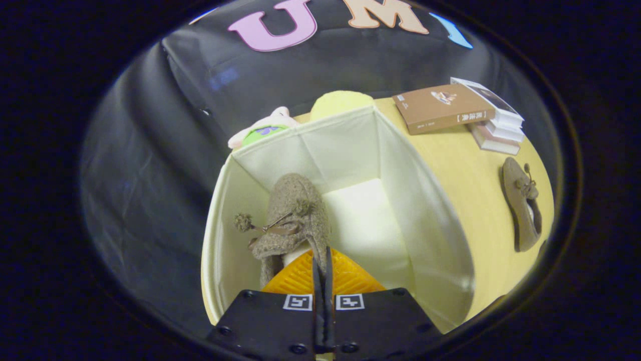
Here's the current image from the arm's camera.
Operator: I'd like the distance from the camera to the yellow dome at (340, 103).
Robot: 11.9 inches
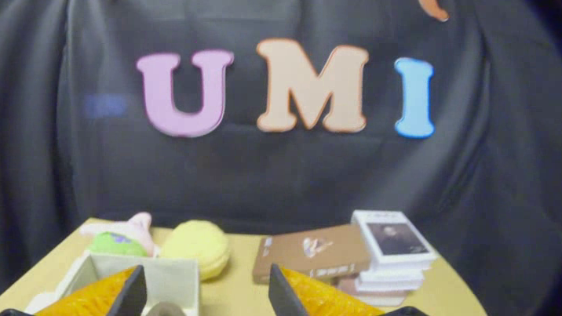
Operator: I'd like the distance from the camera to the brown book at (312, 253).
Robot: 22.2 inches
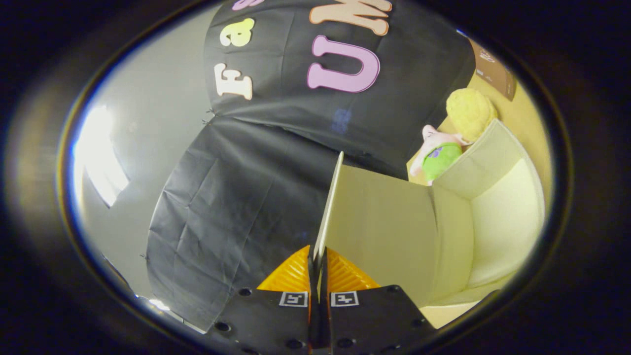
Operator: I'd like the distance from the camera to the black cloth wall at (236, 197).
Robot: 29.0 inches
